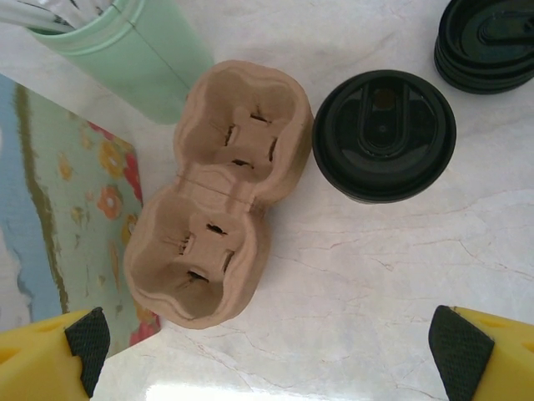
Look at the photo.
**Question:** Which side of the image, left or right, is nearer to the takeout coffee?
**Answer:** Right

**Question:** Nudge the takeout coffee a little leftward in the picture: are the brown two-cup carrier and the takeout coffee then further apart or closer together?
**Answer:** Closer together

**Question:** Which of the brown two-cup carrier or the takeout coffee would a wiper moving upward from the image's bottom border reach sooner?
**Answer:** The brown two-cup carrier

